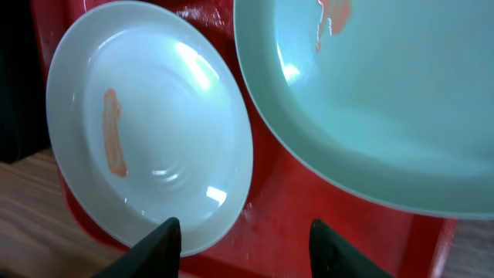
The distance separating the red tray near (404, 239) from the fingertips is 4.6 inches.
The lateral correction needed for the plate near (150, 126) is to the left.
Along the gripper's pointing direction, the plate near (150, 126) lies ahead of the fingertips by 4.3 inches.
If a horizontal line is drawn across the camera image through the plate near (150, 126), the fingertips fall below it.
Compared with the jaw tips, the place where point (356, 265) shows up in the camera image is lower.
